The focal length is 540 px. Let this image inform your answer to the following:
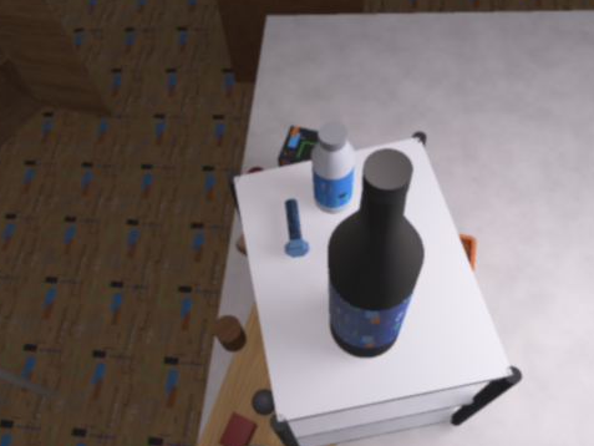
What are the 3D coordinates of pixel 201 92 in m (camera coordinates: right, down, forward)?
(-0.433, -0.585, 2.431)

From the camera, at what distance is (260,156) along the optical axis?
3.544 ft

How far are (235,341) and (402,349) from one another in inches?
13.60

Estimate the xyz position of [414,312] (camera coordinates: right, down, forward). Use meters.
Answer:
(0.128, 0.098, 0.600)

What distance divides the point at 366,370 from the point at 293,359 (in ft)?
0.259

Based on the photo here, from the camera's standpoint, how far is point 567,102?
1092mm

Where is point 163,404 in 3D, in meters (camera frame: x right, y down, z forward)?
(-0.450, 0.612, 1.774)

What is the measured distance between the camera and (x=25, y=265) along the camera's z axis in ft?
6.766

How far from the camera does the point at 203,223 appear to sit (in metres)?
2.103

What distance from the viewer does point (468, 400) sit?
0.687 m

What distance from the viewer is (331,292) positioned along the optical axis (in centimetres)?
47.2

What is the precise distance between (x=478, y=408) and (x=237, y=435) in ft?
1.130

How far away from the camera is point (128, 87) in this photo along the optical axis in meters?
2.478

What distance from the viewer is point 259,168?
0.872 m

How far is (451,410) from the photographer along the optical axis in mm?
815
